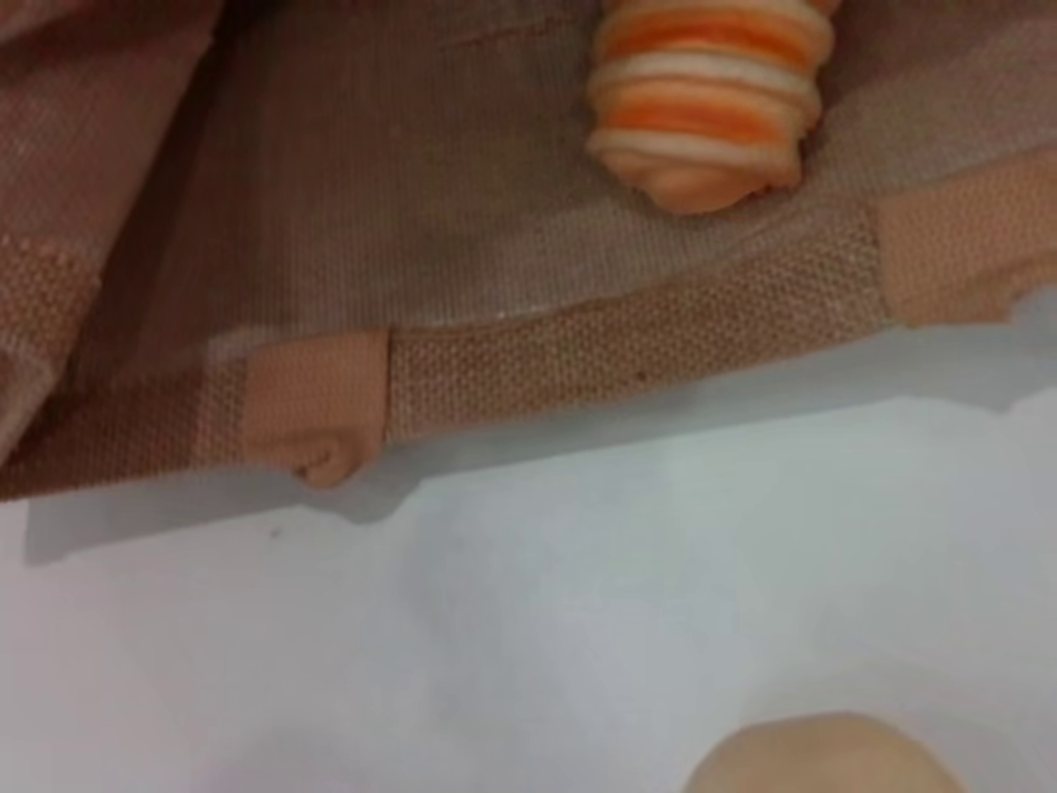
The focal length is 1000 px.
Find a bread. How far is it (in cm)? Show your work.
Position in the image: (709, 90)
Edge pixels: (592, 107), (821, 107)
Size in the image = 821 − 592 = 229 px
Physical size ≈ 5.5 cm
Distance from the camera = focal length × physical size / size in the image = 1000 × 5.5 / 229 = 24.0 cm
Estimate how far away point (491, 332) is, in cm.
25.8
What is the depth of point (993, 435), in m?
0.237
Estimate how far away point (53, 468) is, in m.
0.259
